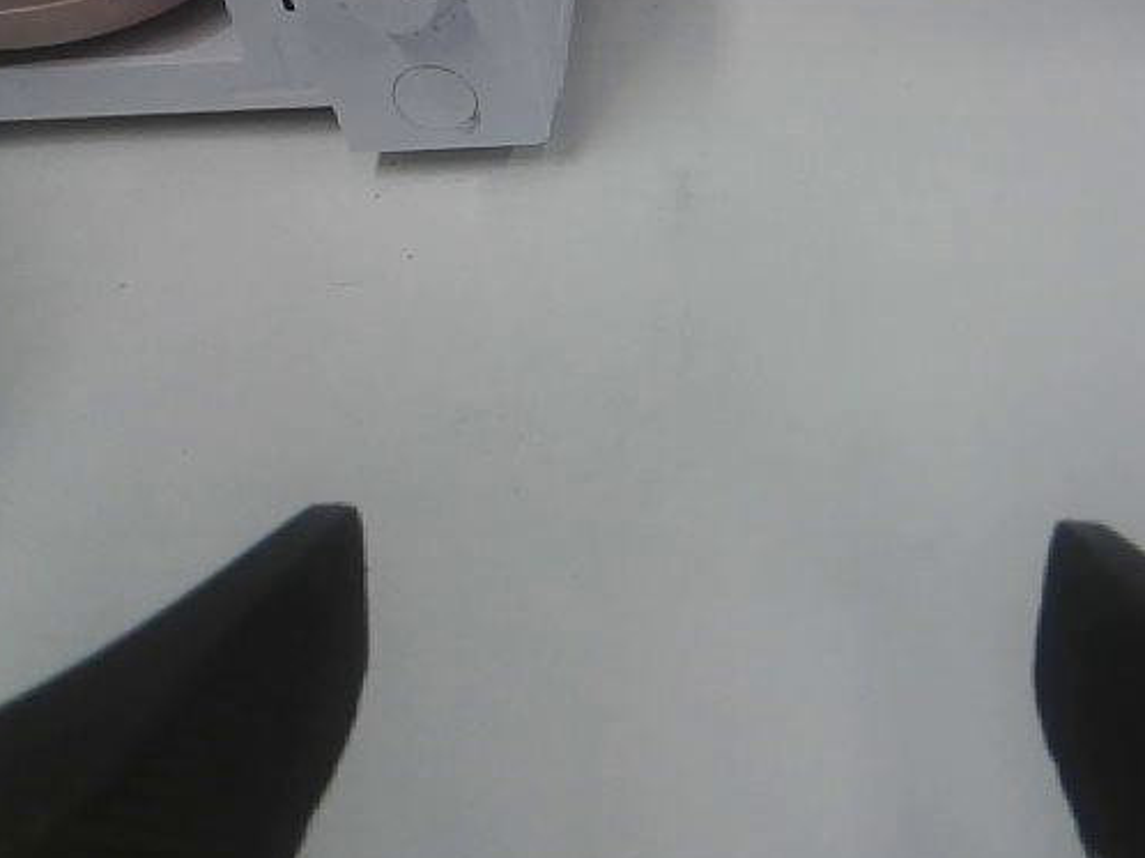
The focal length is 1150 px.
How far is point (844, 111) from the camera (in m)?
0.538
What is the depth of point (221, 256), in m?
0.506
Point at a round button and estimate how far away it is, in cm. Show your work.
Position in the image: (433, 95)
Edges: (394, 97), (477, 97)
Size in the image = 477 - 394 = 83 px
True size ≈ 3.5 cm
Depth = focal length · true size / size in the image = 1150 · 3.5 / 83 = 48.5 cm
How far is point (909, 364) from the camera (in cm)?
44.0
